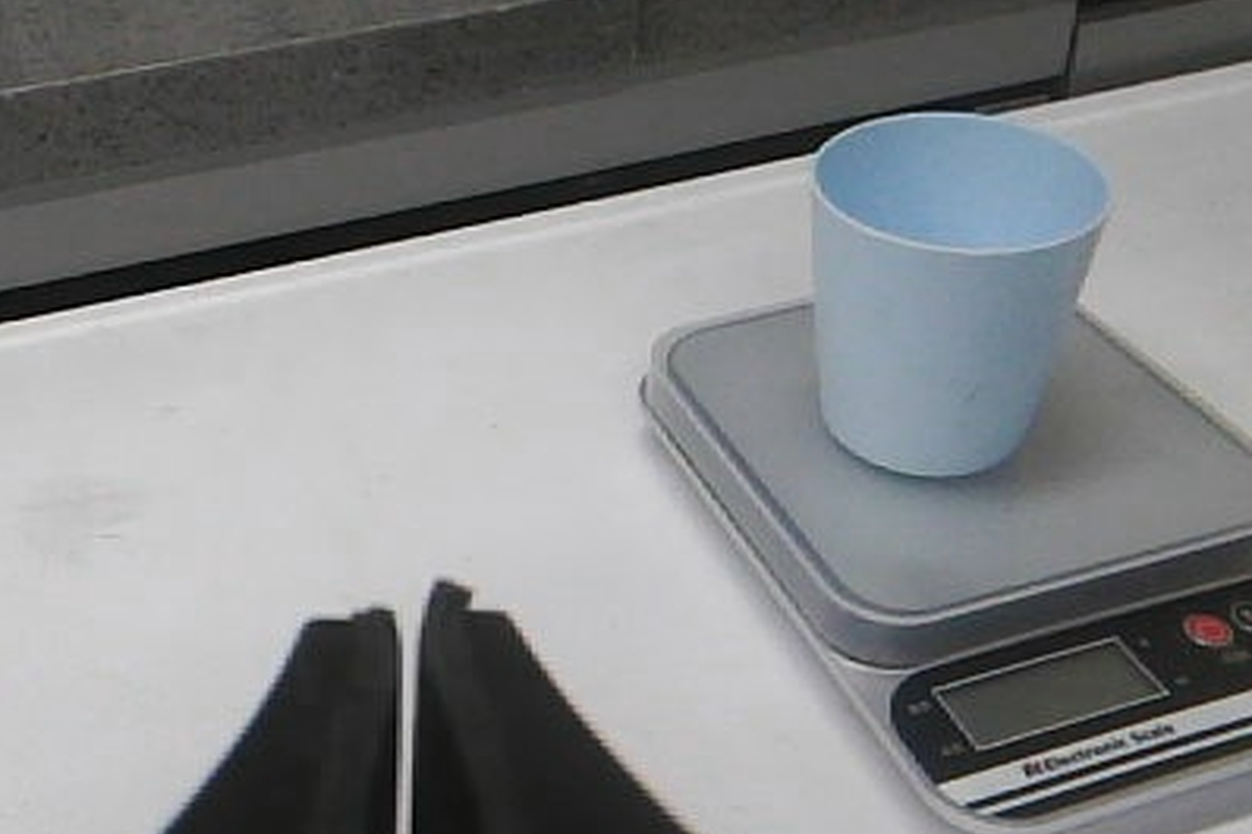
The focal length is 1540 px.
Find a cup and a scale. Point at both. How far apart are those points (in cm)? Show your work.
Cup: at (957, 221), depth ≈ 44.2 cm
Scale: at (1083, 631), depth ≈ 40.8 cm
Difference in the image plane ≈ 11.2 cm
Depth difference = 44.2 - 40.8 = 3.4 cm
Total distance = √(difference in the image plane² + depth difference²) = √(11.2² + 3.4²) = 11.7 cm
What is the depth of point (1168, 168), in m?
0.646
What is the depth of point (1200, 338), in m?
0.548
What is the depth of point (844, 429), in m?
0.445
